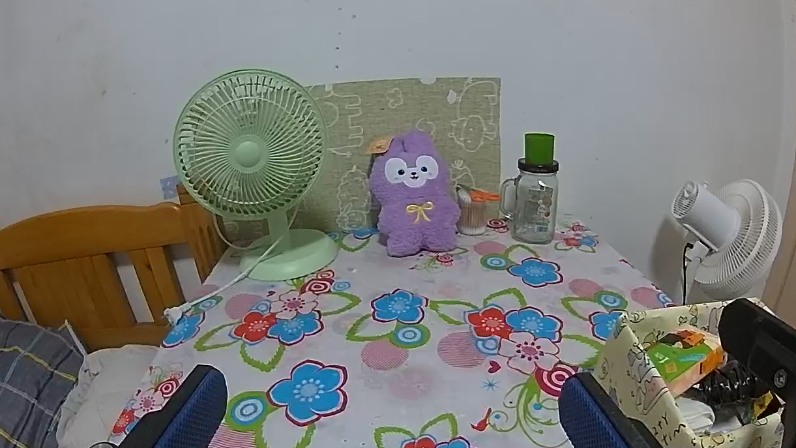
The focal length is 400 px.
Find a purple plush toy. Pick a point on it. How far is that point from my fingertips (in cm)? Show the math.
Where the fingertips would meet: at (389, 359), depth: about 13.1 cm
Purple plush toy: at (409, 182), depth: about 65.5 cm
Forward = object depth - fingertip depth = 65.5 - 13.1 = 52.4 cm
Right of the fingertips: about 3.2 cm
Down from the fingertips: about -15.3 cm
Distance = sqrt(forward^2 + right^2 + down^2) = sqrt(52.4^2 + 3.2^2 + (-15.3)^2) = 54.7 cm
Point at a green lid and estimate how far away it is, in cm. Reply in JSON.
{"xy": [540, 147], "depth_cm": 61.5}
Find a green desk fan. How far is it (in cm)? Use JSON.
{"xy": [250, 132], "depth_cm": 48.5}
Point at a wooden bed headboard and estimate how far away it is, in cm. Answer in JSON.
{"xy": [58, 255], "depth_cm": 70.6}
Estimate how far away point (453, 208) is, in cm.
67.5
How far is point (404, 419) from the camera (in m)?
0.351
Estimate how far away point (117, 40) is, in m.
0.578
